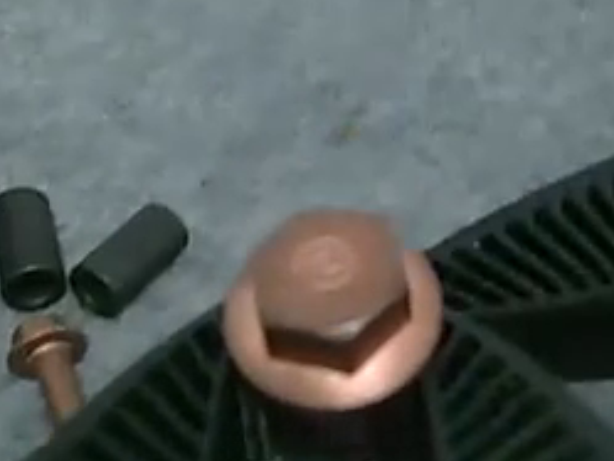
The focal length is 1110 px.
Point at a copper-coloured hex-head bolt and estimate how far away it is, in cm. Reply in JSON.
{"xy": [45, 346], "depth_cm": 29.2}
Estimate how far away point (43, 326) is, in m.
0.294
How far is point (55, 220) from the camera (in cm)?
34.5
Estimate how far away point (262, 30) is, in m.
0.445
